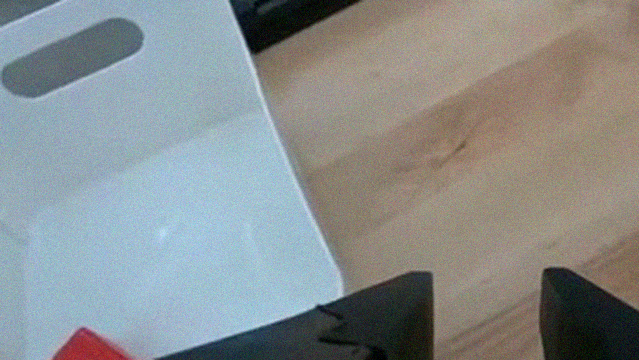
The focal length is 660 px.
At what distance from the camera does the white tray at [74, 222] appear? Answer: 31.3 cm
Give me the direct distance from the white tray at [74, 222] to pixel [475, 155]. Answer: 18.0 cm
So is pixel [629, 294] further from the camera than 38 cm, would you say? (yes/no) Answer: No
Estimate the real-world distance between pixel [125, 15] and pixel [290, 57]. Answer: 9.1 cm
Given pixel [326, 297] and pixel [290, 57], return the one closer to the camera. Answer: Pixel [326, 297]
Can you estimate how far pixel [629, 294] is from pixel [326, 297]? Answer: 10.7 cm
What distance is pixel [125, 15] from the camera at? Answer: 27.6 cm
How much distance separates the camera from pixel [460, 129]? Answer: 27.6 cm
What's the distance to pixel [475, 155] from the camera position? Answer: 26.4 cm
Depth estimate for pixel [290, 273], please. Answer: 25.7 cm
